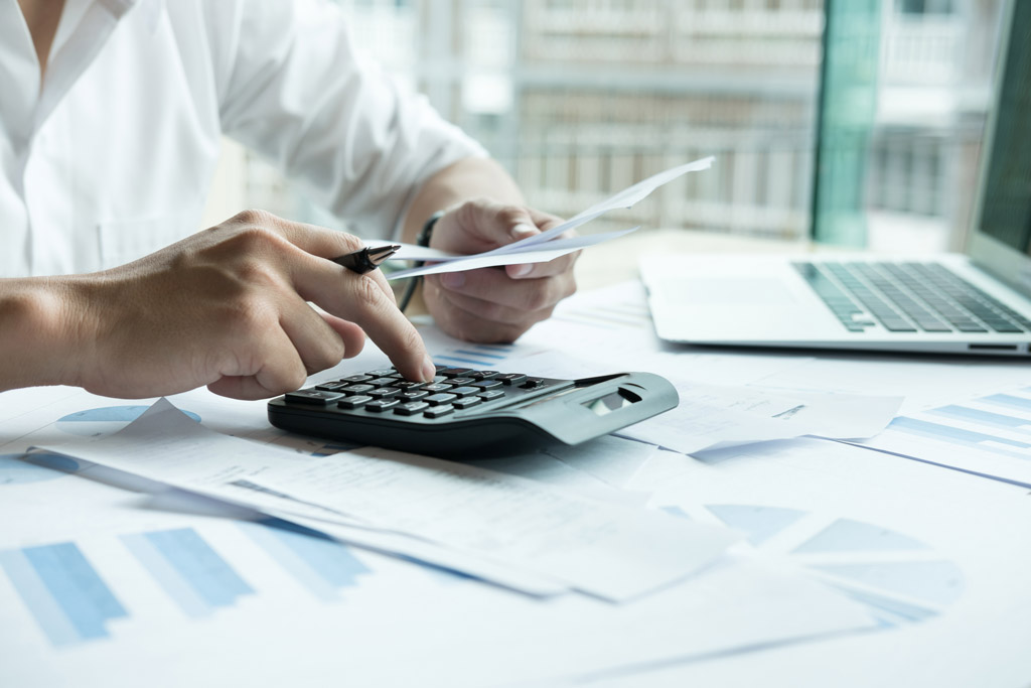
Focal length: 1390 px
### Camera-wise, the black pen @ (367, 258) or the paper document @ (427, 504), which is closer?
paper document

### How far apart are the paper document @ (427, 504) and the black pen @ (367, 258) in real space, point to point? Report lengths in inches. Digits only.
5.7

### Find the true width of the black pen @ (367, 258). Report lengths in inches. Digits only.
0.4

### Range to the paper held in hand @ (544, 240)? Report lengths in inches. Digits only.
26.7

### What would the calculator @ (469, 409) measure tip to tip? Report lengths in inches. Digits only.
6.4

